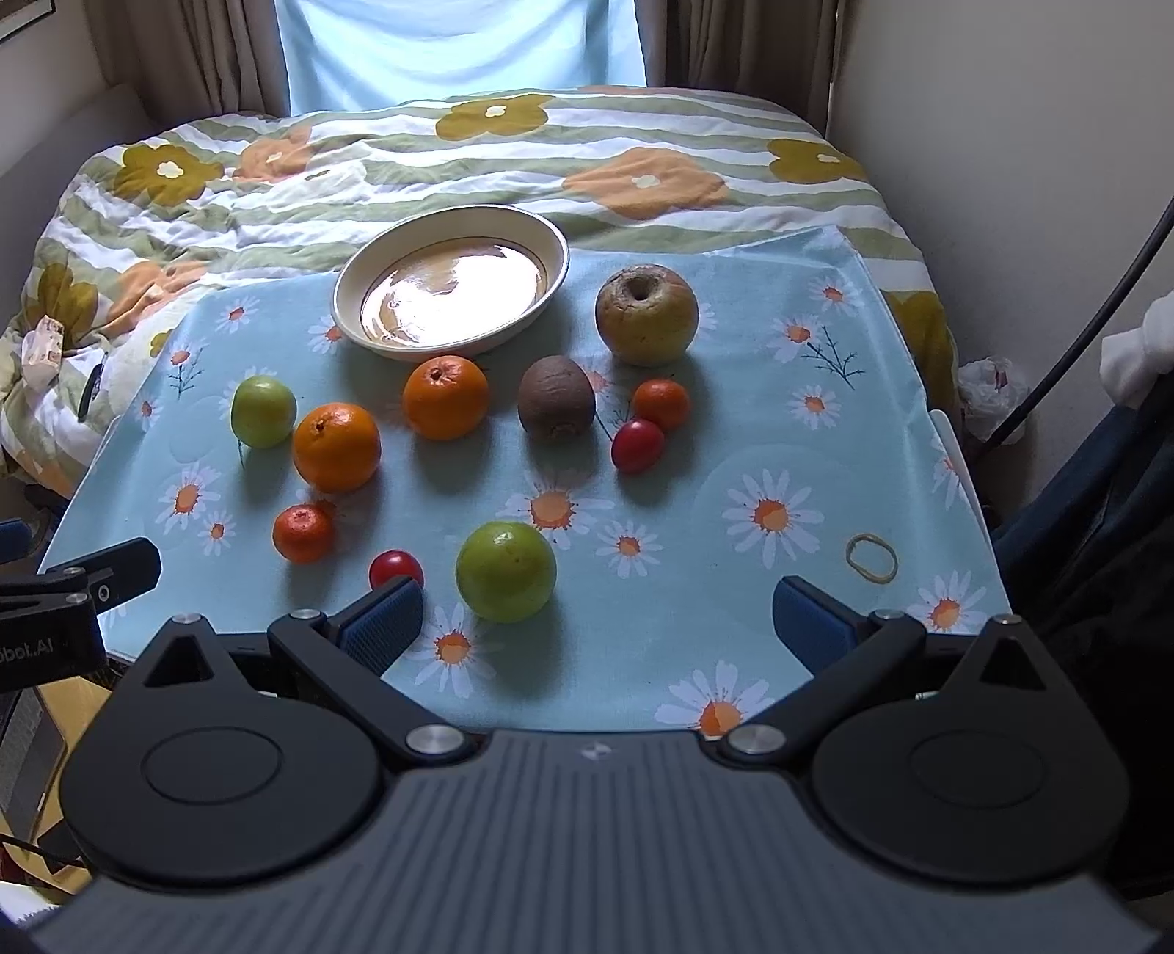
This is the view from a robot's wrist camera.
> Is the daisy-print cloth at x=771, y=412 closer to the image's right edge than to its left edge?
yes
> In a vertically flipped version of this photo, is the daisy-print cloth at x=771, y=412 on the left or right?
right
